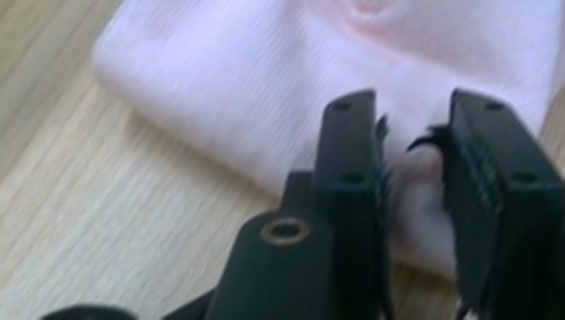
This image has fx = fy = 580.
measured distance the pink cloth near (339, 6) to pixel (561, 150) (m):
0.055
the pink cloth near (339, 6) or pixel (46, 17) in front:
pink cloth near (339, 6)
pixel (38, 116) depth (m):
0.130
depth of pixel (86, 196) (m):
0.120
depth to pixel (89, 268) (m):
0.113
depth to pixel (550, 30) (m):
0.099
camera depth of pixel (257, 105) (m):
0.103
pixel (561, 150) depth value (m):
0.115
